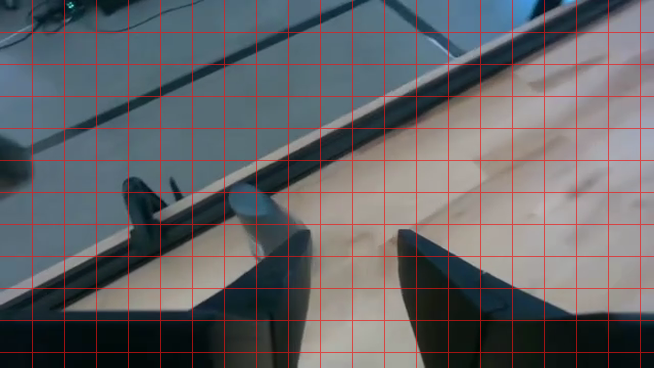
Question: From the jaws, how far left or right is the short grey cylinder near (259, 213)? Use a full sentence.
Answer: The horizontal offset in the image from the tool tip to the short grey cylinder near (259, 213) is 49 mm left.

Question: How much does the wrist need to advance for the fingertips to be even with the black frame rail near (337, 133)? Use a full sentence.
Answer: Along the gripper's pointing direction, the black frame rail near (337, 133) lies ahead of the fingertips by 228 mm.

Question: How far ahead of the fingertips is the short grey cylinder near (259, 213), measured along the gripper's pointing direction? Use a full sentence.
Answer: The forward offset of the short grey cylinder near (259, 213) from the gripper's fingertips along the tool axis is 69 mm.

